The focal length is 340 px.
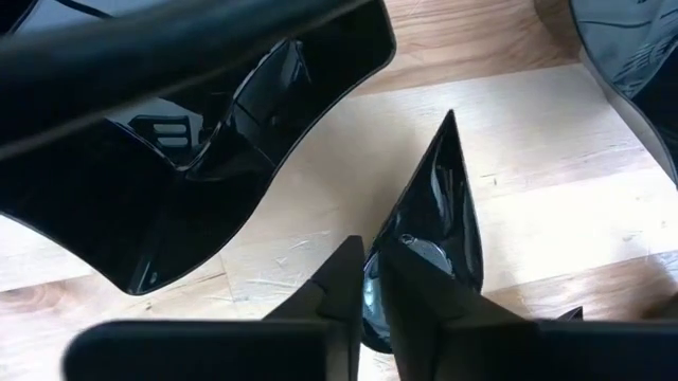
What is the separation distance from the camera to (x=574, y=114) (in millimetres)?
123

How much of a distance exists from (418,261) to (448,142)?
1.85 inches

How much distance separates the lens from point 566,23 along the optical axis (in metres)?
0.111

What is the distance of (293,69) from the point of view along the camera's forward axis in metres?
0.100

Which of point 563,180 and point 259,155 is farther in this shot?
point 563,180

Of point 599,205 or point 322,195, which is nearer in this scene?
point 322,195

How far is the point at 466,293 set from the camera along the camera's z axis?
68mm

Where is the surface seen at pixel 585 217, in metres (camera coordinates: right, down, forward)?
(0.101, 0.010, 0.140)

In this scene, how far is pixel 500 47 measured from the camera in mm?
110

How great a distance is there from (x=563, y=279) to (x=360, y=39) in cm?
13.4

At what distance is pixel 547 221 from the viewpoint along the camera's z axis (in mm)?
137

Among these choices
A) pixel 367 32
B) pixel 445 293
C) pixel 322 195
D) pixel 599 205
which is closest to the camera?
pixel 445 293

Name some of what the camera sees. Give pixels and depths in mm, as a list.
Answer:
- square plate [201,168]: 106 mm

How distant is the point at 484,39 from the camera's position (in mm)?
108

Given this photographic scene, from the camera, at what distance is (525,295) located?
150 millimetres

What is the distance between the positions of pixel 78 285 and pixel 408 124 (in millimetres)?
124

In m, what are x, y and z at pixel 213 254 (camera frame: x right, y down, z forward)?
(-0.043, 0.021, 0.116)

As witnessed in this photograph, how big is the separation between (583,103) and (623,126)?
0.071 feet
